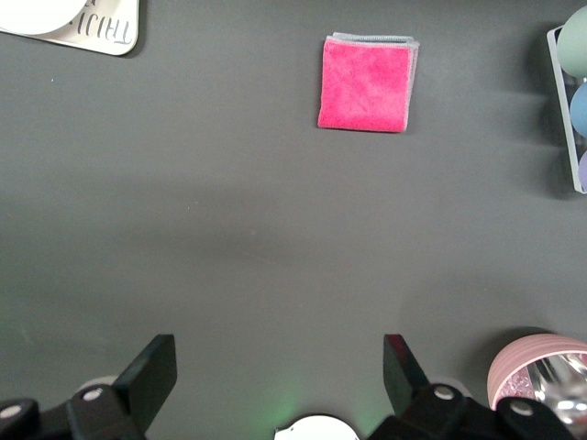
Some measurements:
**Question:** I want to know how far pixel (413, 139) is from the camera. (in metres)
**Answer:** about 0.502 metres

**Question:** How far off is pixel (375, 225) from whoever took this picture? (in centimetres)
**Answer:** about 54.6 centimetres

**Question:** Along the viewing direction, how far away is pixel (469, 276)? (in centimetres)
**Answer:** about 55.6 centimetres

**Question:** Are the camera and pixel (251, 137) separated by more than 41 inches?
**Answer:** nope

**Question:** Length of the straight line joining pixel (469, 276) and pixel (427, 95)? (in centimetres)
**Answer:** about 28.4 centimetres

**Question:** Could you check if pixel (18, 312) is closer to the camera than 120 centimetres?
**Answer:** yep

